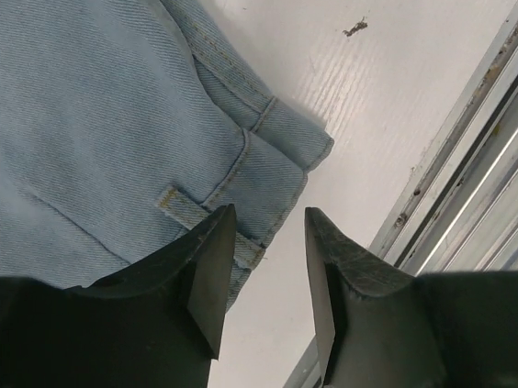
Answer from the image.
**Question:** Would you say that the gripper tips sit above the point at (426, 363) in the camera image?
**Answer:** Yes.

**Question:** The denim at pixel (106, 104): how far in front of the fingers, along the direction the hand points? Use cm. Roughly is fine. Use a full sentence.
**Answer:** Along the tool axis, the denim at pixel (106, 104) sits beyond the tool tip by 6 centimeters.

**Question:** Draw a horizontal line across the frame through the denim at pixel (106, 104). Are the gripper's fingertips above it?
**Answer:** No.

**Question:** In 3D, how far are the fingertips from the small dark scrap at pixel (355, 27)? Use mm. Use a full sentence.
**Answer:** The distance separating the small dark scrap at pixel (355, 27) from the fingertips is 104 millimeters.

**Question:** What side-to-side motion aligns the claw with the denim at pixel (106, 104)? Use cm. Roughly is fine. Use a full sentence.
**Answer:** I need to move sideways to line up with the denim at pixel (106, 104), and the move is 9 centimeters left.

